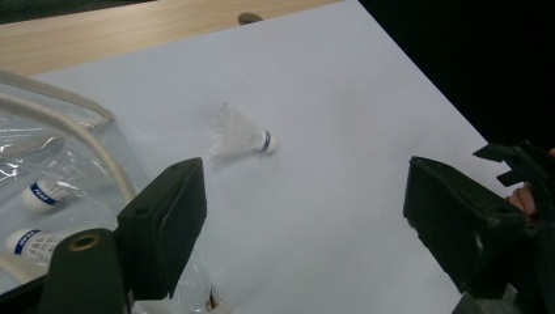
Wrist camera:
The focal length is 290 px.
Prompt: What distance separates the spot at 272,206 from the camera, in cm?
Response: I'd estimate 33.7cm.

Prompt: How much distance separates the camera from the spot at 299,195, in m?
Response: Its depth is about 0.354m.

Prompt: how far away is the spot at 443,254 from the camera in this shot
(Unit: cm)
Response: The spot at 443,254 sits about 7.8cm away.

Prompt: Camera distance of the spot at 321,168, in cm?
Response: 38.2cm.

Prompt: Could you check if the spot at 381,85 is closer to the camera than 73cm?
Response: Yes

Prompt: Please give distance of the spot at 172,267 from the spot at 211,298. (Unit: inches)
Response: I get 9.2in.

